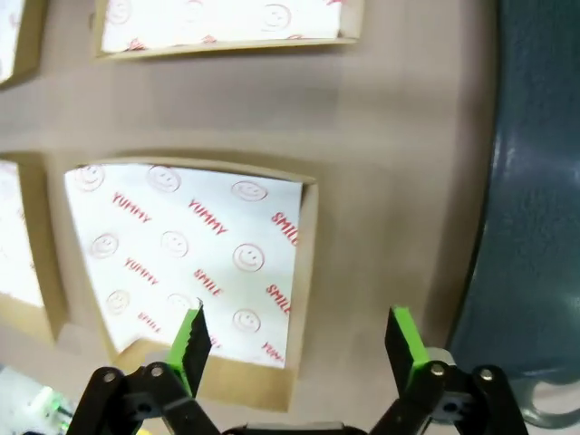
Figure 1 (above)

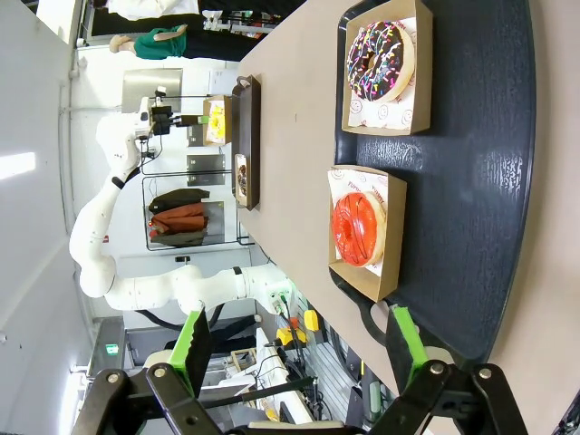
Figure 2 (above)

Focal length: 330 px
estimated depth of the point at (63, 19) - 253.1cm
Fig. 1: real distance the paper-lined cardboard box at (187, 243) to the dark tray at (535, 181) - 20.0cm
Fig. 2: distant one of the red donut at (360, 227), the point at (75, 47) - the point at (75, 47)
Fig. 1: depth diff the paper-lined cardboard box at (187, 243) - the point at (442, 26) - 5.1cm
